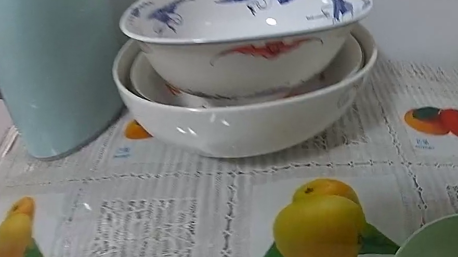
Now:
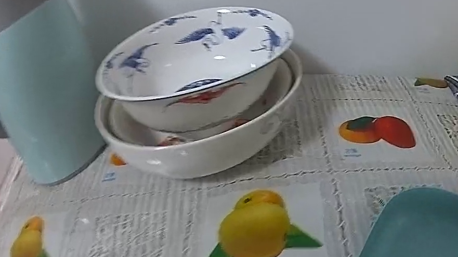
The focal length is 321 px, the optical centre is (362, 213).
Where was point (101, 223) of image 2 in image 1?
[108, 210]
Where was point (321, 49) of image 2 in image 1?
[376, 30]
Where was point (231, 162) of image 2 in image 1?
[290, 141]
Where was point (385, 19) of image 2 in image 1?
[446, 6]
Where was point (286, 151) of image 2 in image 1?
[348, 136]
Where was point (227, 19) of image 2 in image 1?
out of view
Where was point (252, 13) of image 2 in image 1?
out of view
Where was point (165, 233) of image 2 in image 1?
[195, 228]
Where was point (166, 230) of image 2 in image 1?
[197, 223]
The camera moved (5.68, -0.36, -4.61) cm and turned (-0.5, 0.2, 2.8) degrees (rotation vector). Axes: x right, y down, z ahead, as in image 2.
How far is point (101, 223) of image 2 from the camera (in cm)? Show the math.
In image 1: (108, 210)
Lens distortion: too large to triangulate
Depth by eye: about 21.2 cm
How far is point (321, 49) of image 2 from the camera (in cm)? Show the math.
In image 1: (376, 30)
Lens distortion: too large to triangulate
Depth by eye: about 36.9 cm
